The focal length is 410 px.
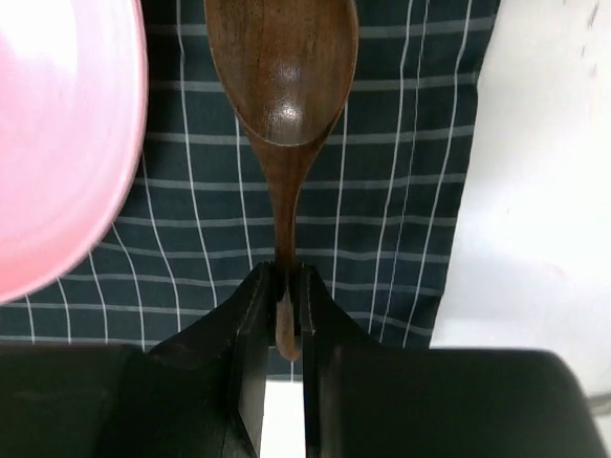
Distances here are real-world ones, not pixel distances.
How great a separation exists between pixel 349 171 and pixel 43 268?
11.3 cm

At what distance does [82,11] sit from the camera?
11.6cm

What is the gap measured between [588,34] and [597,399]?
19.0cm

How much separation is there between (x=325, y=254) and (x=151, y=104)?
0.083 meters

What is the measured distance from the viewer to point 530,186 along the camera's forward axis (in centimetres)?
15.6

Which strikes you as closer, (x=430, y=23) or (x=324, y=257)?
(x=430, y=23)

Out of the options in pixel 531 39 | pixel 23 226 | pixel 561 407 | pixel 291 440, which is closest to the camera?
pixel 561 407

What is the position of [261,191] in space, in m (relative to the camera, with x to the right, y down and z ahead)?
(-0.016, -0.013, 0.146)

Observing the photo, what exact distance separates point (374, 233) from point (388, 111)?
1.83 inches

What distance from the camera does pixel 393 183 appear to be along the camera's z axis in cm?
14.6

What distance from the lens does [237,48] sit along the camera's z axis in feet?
0.309

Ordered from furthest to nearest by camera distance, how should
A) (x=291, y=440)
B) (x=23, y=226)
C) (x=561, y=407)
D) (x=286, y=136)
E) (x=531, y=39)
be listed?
(x=291, y=440) → (x=23, y=226) → (x=531, y=39) → (x=286, y=136) → (x=561, y=407)

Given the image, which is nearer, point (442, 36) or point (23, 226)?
point (442, 36)

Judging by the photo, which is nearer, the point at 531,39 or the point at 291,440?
the point at 531,39

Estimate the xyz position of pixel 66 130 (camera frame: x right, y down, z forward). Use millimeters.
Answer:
(-80, -33, 136)

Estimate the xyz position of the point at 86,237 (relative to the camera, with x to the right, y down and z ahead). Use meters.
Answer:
(-0.073, 0.003, 0.136)

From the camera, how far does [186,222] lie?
0.155 metres

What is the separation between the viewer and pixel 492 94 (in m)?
0.138

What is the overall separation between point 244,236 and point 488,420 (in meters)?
0.134

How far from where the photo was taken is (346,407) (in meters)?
0.031

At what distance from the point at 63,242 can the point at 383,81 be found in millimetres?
121

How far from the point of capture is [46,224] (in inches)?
5.83

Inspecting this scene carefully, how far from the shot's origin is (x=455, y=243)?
169mm
